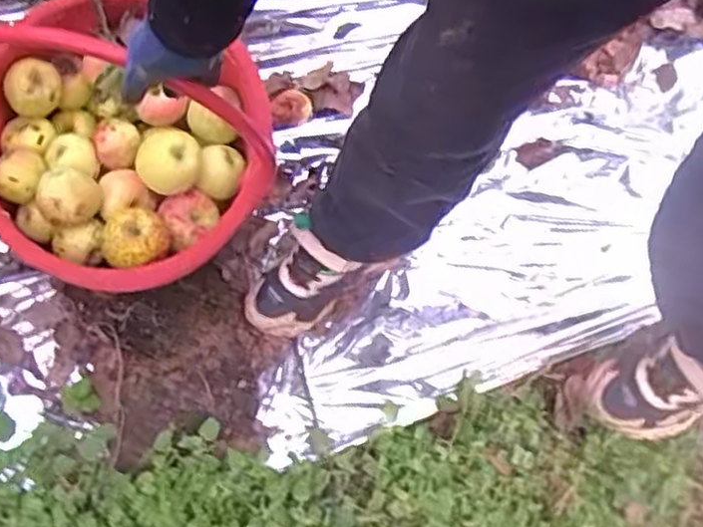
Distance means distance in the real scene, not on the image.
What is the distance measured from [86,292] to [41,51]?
32.6 cm

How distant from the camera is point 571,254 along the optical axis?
3.530 feet

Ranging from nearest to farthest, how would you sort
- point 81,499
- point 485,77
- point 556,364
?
point 485,77 < point 81,499 < point 556,364

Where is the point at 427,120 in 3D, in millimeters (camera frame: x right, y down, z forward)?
(61, -121, 628)

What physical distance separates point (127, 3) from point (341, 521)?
2.318 ft

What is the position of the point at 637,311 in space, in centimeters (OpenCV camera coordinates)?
(36.9, 5.9, 105.9)

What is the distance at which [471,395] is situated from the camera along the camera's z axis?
95.9 centimetres

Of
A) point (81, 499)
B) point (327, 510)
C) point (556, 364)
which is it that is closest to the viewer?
point (81, 499)

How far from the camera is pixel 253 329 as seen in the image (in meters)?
0.973

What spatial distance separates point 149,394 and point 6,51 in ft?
1.511

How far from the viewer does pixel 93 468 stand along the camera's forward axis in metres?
0.844

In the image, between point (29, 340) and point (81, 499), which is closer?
point (81, 499)

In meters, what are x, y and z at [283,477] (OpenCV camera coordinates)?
(-0.082, 0.246, 0.878)

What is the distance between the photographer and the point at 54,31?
34.59 inches

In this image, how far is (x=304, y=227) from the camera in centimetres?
95.7

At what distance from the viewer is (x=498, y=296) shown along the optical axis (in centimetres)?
103.4

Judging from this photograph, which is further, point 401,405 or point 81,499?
point 401,405

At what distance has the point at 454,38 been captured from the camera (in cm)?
58.8

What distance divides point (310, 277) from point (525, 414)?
12.25 inches

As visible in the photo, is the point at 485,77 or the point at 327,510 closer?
the point at 485,77

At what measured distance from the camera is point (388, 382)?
971 mm

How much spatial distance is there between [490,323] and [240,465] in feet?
1.231

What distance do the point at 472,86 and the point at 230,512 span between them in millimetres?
547
